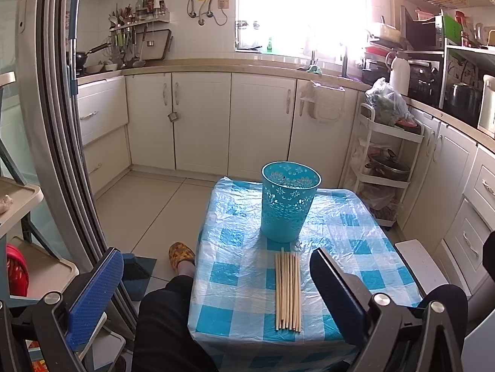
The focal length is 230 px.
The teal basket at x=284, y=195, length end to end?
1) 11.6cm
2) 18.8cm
2)
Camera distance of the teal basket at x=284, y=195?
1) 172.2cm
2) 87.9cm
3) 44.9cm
3)
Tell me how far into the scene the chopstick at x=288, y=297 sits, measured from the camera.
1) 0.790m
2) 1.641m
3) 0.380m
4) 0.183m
3)
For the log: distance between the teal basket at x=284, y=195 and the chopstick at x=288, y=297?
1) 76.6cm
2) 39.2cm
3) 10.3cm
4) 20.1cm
4)
